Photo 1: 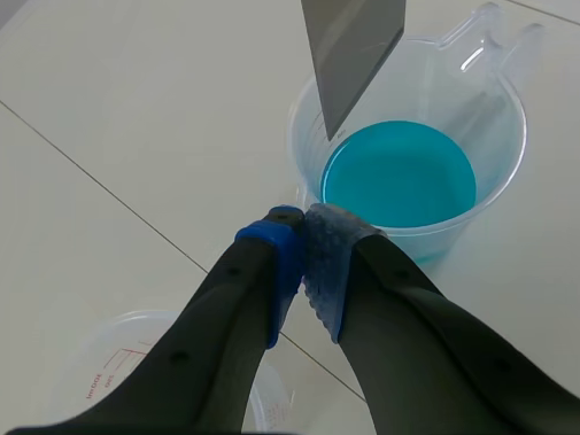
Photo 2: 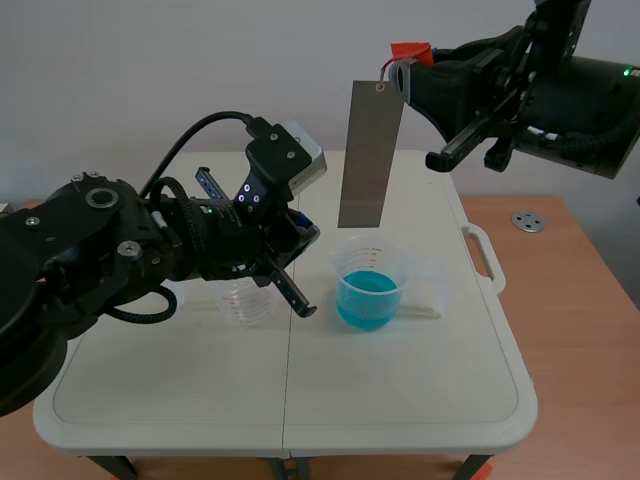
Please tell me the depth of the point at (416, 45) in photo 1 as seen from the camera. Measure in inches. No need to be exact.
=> Roughly 8 inches from the viewpoint.
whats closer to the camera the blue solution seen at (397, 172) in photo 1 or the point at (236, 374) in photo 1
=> The point at (236, 374) in photo 1 is nearer.
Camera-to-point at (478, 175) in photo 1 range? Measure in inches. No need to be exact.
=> It's about 9 inches away.
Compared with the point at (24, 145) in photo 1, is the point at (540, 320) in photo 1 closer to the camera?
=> Yep
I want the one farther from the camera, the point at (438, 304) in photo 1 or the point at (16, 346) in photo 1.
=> I'd go with the point at (16, 346) in photo 1.
